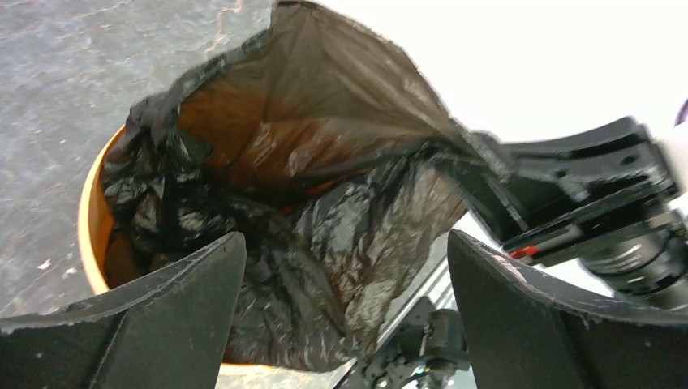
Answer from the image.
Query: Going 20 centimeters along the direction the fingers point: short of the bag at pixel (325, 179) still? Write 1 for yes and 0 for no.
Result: 0
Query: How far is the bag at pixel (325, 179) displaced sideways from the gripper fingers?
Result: 1.6 centimeters to the left
